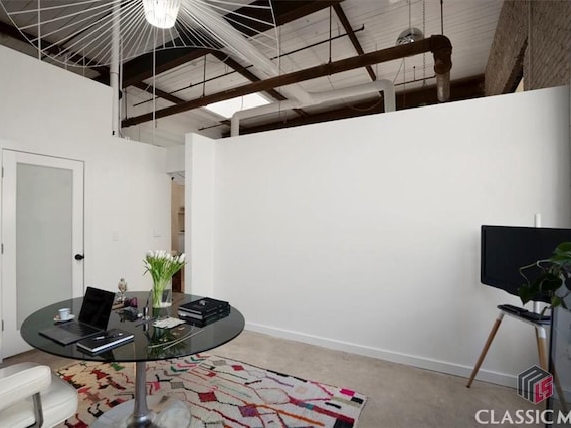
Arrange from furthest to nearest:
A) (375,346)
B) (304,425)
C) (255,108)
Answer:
(255,108) > (375,346) > (304,425)

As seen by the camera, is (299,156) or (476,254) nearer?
(476,254)

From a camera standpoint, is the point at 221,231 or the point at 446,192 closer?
the point at 446,192

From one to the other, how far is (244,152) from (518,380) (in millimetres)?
3659

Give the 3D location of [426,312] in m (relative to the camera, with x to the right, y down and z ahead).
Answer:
(1.39, 0.97, 3.03)

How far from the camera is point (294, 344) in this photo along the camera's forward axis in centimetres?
356

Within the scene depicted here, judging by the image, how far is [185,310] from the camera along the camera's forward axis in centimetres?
216

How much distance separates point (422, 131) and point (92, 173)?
3.96m

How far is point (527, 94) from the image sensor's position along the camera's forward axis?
8.80ft

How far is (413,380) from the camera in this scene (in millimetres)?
2788

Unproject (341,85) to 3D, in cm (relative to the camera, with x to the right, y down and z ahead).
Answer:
(105, -243, 580)

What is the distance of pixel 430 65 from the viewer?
5.06 m

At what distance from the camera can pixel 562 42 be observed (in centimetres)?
257

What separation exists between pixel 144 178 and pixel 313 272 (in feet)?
9.65

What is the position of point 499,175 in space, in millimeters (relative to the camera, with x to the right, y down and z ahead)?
(1914, -347, 2785)

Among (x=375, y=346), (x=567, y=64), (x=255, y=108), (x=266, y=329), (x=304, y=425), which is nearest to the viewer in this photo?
(x=304, y=425)

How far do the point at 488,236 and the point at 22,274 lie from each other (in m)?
4.60

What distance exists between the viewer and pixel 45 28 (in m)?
3.69

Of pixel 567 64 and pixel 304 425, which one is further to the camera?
pixel 567 64

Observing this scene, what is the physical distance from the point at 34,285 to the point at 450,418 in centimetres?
421

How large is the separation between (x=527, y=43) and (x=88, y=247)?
5.61 meters

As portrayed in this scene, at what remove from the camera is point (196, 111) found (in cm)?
681

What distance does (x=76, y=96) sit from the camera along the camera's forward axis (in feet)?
12.0
